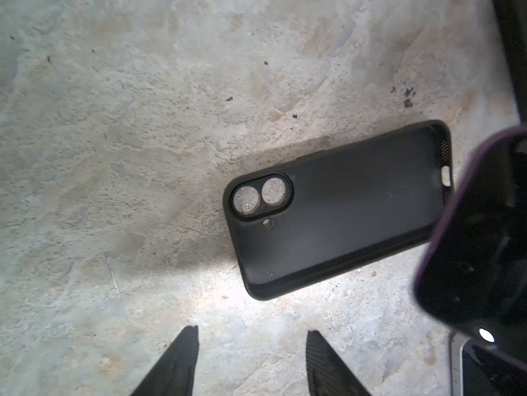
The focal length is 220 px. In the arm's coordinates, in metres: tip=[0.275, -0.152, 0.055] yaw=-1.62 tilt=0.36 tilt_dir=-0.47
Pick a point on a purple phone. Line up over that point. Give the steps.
Purple phone: at (471, 282)
Going straight down, the gripper lands at: (237, 283)
Error right in the picture ~ 0.073 m
Error up in the picture ~ 0.031 m
Picture right, in the arm's axes = (cos(yaw), sin(yaw)) = (cos(-1.62), sin(-1.62)) = (-0.049, -0.999)
Picture up, in the arm's axes = (-sin(yaw), cos(yaw)) = (0.999, -0.049)
Move = error right * picture right + error up * picture up = 0.073 * (-0.049, -0.999) + 0.031 * (0.999, -0.049) = (0.027, -0.074) m
Target = tip + move = (0.275, -0.152) + (0.027, -0.074) = (0.302, -0.226) m
Length of the move = sqrt(0.027**2 + (-0.074)**2) = 0.079 m
Already lined up (within 0.02 m)? 0.079 >= 0.02, so no
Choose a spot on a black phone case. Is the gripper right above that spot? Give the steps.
Black phone case: at (360, 208)
Going straight down, the gripper lands at: (237, 283)
Error right in the picture ~ 0.084 m
Error up in the picture ~ 0.044 m
Picture right, in the arm's axes = (cos(yaw), sin(yaw)) = (cos(-1.62), sin(-1.62)) = (-0.049, -0.999)
Picture up, in the arm's axes = (-sin(yaw), cos(yaw)) = (0.999, -0.049)
Move = error right * picture right + error up * picture up = 0.084 * (-0.049, -0.999) + 0.044 * (0.999, -0.049) = (0.040, -0.086) m
Target = tip + move = (0.275, -0.152) + (0.040, -0.086) = (0.315, -0.238) m
Length of the move = sqrt(0.040**2 + (-0.086)**2) = 0.095 m
Lined up (within 0.02 m)? 0.095 >= 0.02, so no
